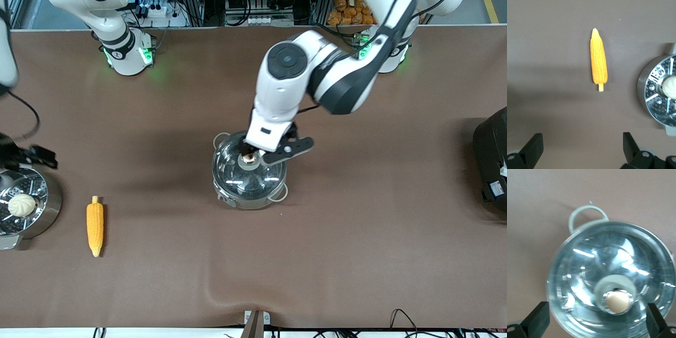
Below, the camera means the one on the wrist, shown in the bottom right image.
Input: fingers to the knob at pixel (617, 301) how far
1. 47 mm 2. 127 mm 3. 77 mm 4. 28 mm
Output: 3.
